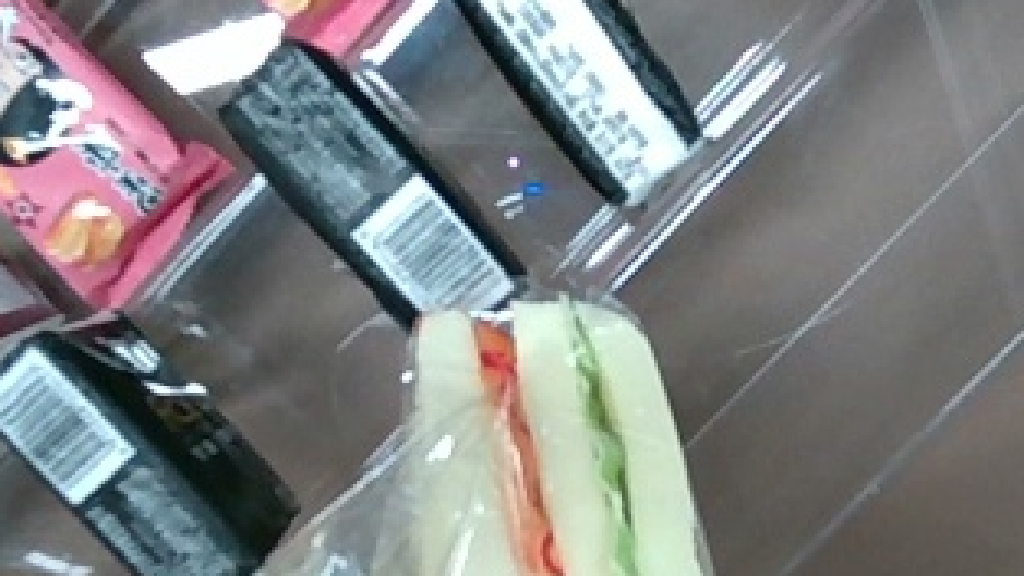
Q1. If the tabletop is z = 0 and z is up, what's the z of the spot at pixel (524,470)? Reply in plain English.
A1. It's 18.8 cm up.

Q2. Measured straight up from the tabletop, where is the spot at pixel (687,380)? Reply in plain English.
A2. It's 0.0 cm up.

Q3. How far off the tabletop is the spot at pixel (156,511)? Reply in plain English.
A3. Its height is 14.3 cm.

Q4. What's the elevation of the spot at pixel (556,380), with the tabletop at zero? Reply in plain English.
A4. It's 17.1 cm up.

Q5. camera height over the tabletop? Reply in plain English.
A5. The camera is at 42.0 cm.

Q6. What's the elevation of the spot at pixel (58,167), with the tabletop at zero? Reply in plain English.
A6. It's 6.7 cm up.

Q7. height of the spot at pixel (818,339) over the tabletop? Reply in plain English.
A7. It's 0.0 cm up.

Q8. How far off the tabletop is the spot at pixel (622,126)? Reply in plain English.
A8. Its height is 14.3 cm.

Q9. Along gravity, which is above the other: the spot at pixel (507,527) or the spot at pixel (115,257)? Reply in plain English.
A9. It's the spot at pixel (507,527).

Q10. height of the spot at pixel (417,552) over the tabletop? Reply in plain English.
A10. It's 19.7 cm up.

